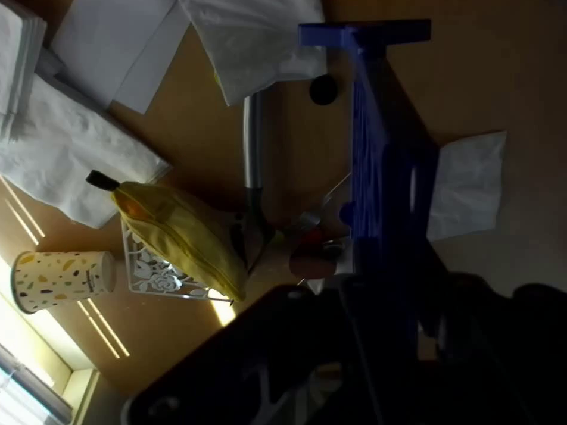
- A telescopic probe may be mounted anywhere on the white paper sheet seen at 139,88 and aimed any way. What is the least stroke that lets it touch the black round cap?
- Around 13.7 cm.
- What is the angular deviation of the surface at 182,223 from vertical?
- Around 53 degrees.
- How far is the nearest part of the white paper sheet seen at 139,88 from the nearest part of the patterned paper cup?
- Around 22.4 cm.
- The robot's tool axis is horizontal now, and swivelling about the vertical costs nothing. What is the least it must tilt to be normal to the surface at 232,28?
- Around 60 degrees.
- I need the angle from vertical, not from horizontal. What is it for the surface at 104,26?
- Around 89 degrees.
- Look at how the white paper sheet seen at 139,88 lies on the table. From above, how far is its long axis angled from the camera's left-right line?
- Around 54 degrees.
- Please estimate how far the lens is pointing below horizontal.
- Around 49 degrees.
